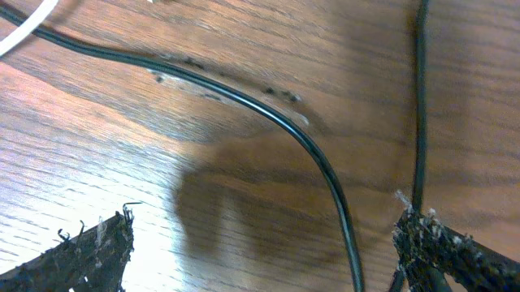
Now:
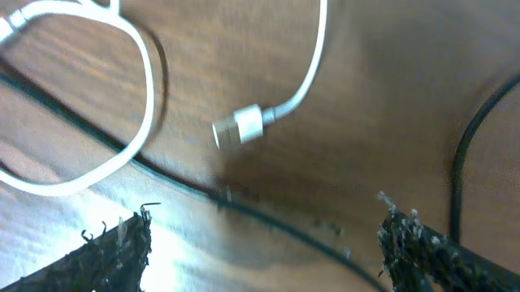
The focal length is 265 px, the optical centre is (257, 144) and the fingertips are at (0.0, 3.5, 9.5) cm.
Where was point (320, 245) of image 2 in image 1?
[273, 113]
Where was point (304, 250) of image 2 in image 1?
[256, 121]
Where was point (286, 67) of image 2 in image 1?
out of view
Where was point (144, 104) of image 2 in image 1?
out of view
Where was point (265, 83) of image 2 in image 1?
out of view
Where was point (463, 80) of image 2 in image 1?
out of view
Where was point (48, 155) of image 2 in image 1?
out of view
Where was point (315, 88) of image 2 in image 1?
out of view
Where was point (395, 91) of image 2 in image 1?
out of view
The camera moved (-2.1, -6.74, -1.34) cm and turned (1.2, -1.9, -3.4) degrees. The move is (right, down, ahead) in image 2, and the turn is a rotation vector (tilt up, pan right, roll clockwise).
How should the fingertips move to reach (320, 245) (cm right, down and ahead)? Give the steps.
In image 1: (273, 113)
Lens distortion: small
Corrected for the turn = (273, 113) rotated by (-1.2, 1.9, 3.4) degrees = (283, 120)
Parallax in y = 120 - 245 = -125 px
Pixels from centre = 120 - 144 = -24 px
Depth = (focal length * move down - pixels from centre * move ahead) / parallax = (265 * (-6.74) - (-24) * (-1.34)) / (-125) = (-1786.1 - 32.16) / (-125) = -1818.26 / (-125) = 14.5 cm
Right of the camera = (x - centre x) * depth / focal length = (320 - 257) * 14.5 / 265 = 3.4 cm
Down from the camera = (y - centre y) * depth / focal length = (245 - 144) * 14.5 / 265 = 5.5 cm
Offset = (right, down, depth) - fingertips = (3.4, 5.5, 14.5) - (0.0, 3.5, 9.5) = (3.4, 2.0, 5.0) cm
Between the fingers? no
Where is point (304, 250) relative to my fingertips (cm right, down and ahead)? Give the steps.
In image 1: (256, 121)
Lens distortion: small
Corrected for the turn = (256, 121) rotated by (-1.2, 1.9, 3.4) degrees = (266, 127)
Parallax in y = 127 - 250 = -123 px
Pixels from centre = 127 - 144 = -17 px
Depth = (focal length * move down - pixels from centre * move ahead) / parallax = (265 * (-6.74) - (-17) * (-1.34)) / (-123) = (-1786.1 - 22.78) / (-123) = -1808.88 / (-123) = 14.7 cm
Right of the camera = (x - centre x) * depth / focal length = (304 - 257) * 14.7 / 265 = 2.6 cm
Down from the camera = (y - centre y) * depth / focal length = (250 - 144) * 14.7 / 265 = 5.9 cm
Offset = (right, down, depth) - fingertips = (2.6, 5.9, 14.7) - (0.0, 3.5, 9.5) = (2.6, 2.4, 5.2) cm
Between the fingers? no
